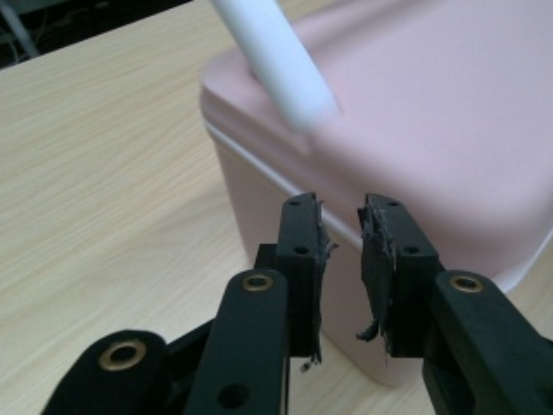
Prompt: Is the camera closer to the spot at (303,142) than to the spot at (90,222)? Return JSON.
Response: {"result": true}

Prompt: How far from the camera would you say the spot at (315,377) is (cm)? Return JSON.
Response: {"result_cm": 22.3}

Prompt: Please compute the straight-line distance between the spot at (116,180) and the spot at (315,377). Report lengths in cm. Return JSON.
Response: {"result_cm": 23.7}

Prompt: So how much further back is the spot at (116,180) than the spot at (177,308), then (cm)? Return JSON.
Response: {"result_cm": 8.1}

